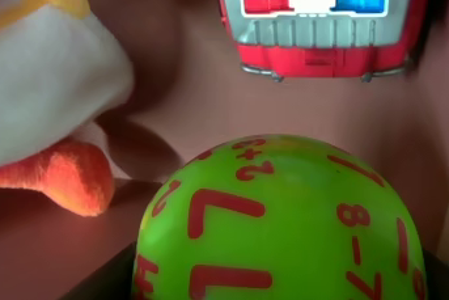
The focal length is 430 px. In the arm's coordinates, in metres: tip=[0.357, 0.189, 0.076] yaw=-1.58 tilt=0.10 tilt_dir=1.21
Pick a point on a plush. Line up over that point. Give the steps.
Plush: at (3, 68)
Spot straight below the gripper: (307, 112)
Offset right in the image ≈ -0.080 m
Offset up in the image ≈ 0.034 m
Image right, in the arm's axes = (cos(yaw), sin(yaw)) = (cos(-1.58), sin(-1.58)) = (-0.009, -1.000)
Image up, in the arm's axes = (-sin(yaw), cos(yaw)) = (1.000, -0.009)
Move = offset right × image right + offset up × image up = -0.080 × (-0.009, -1.000) + 0.034 × (1.000, -0.009) = (0.035, 0.080) m
Target = tip + move = (0.357, 0.189) + (0.035, 0.080) = (0.392, 0.269) m
Length of the move = √(0.035² + 0.080²) = 0.087 m
Lined up before moving (within 0.02 m)? 0.087 ≥ 0.02, so no
